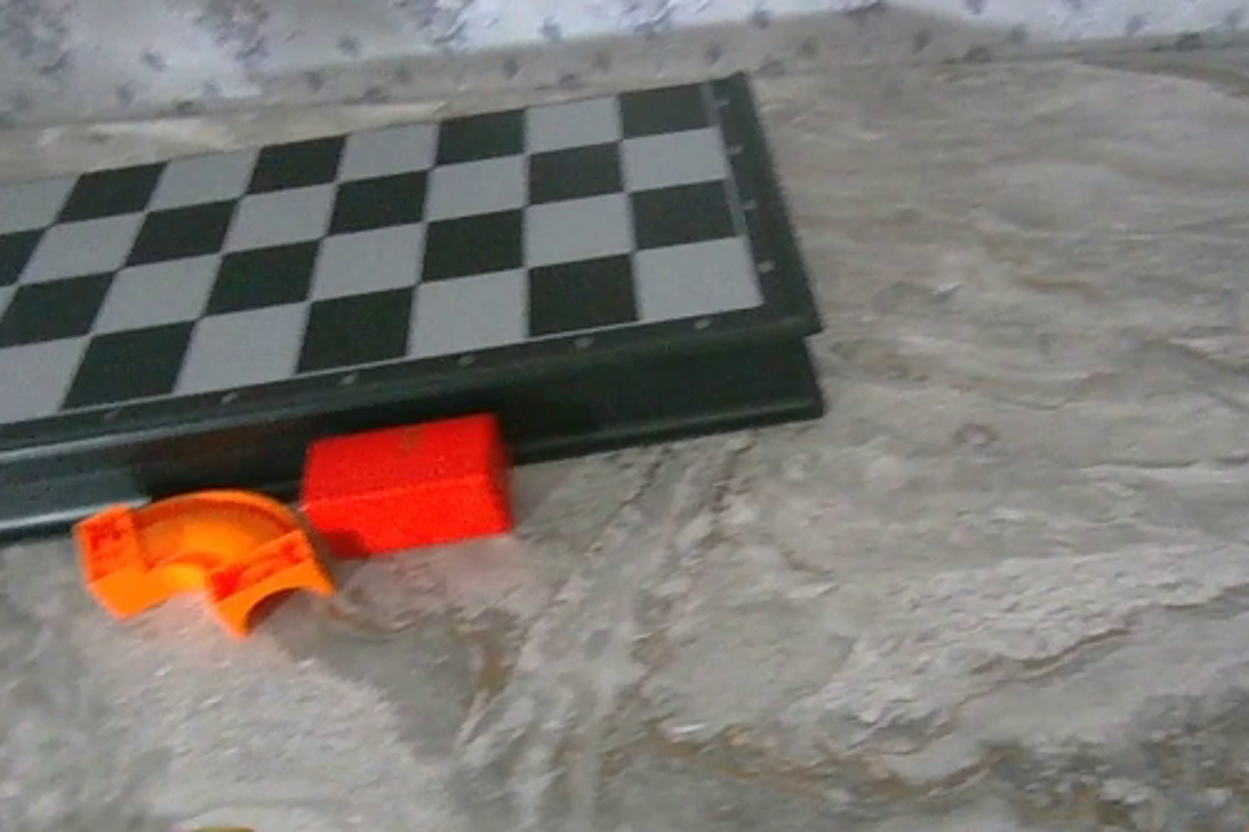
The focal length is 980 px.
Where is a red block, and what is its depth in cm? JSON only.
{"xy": [407, 479], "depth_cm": 30.7}
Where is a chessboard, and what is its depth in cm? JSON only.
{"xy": [345, 242], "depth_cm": 37.4}
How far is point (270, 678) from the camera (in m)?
0.30
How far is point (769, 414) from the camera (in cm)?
34.8
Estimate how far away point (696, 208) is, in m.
0.37
